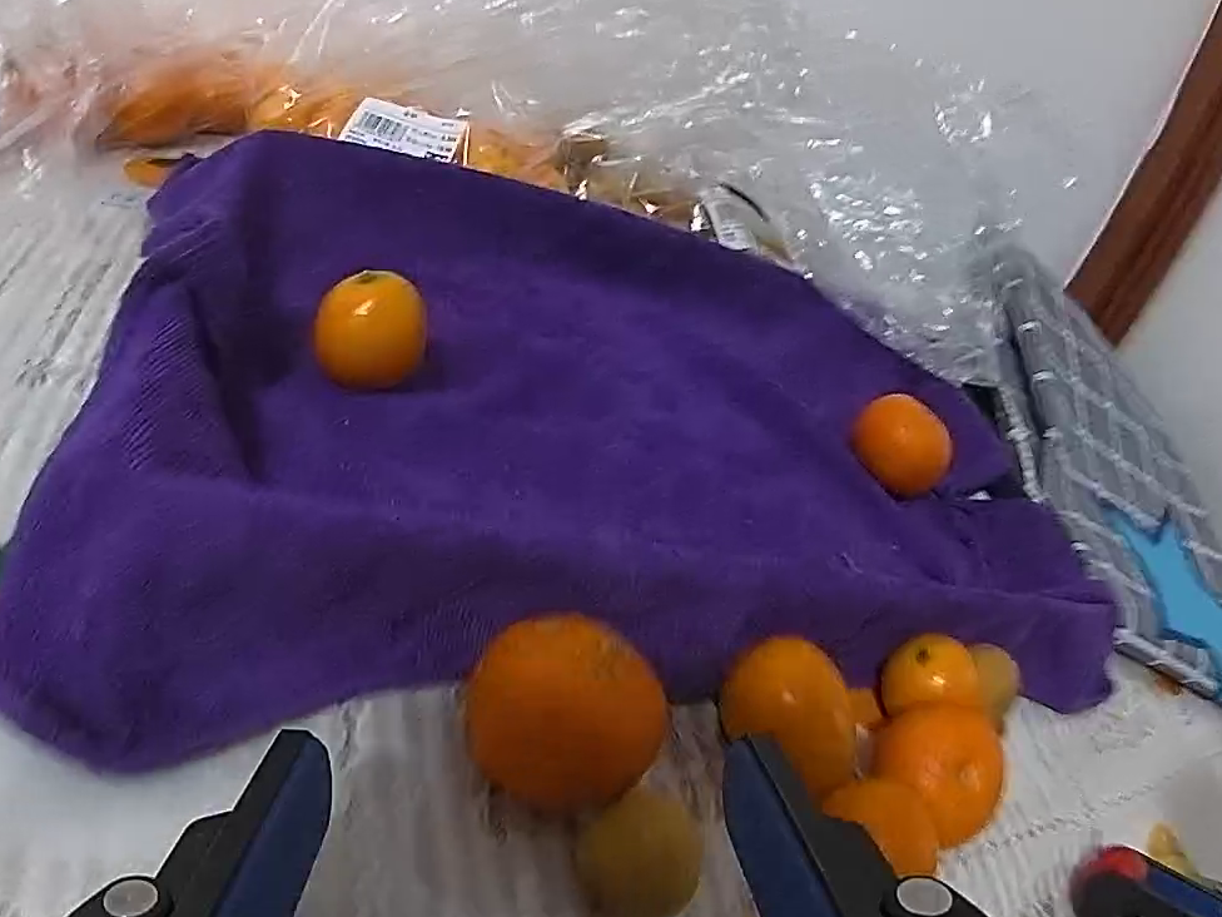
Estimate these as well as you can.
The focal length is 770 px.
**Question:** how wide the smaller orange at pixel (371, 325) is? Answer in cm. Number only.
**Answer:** 3.2

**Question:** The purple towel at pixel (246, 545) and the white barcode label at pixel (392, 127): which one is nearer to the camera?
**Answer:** purple towel

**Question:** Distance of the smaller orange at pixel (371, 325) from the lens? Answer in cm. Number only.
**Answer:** 20.2

